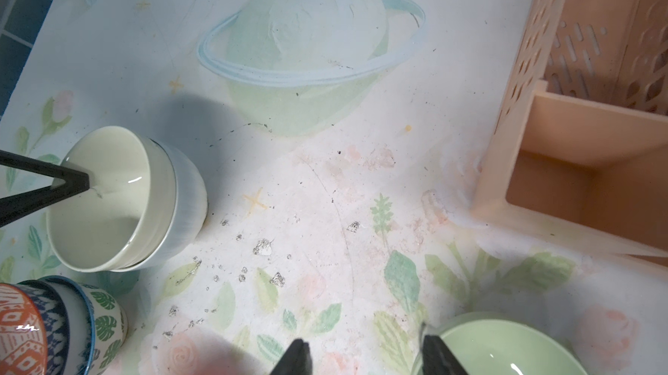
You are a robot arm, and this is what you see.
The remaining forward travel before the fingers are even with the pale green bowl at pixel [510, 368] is 2.7 inches.
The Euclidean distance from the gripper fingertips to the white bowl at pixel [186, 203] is 8.5 inches.
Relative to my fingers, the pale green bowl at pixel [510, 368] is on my right.
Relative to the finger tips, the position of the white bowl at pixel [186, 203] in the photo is higher.
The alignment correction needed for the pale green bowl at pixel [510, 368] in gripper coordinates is 5.0 inches to the right and 4.8 inches down.
